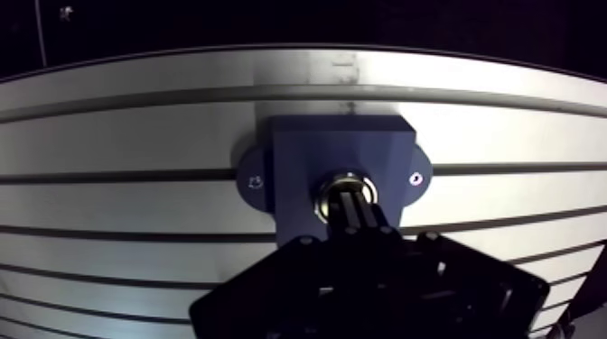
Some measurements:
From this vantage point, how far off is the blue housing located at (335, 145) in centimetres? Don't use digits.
Seventeen centimetres.
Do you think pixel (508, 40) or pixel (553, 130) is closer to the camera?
Pixel (508, 40).
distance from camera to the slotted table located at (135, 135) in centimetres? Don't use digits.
Nineteen centimetres.
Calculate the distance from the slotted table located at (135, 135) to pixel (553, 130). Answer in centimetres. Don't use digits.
Twenty-nine centimetres.
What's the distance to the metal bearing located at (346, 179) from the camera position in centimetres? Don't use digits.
Eighteen centimetres.
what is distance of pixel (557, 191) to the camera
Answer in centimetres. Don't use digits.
Twenty-three centimetres.
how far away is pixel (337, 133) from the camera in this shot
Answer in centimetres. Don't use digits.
Seventeen centimetres.
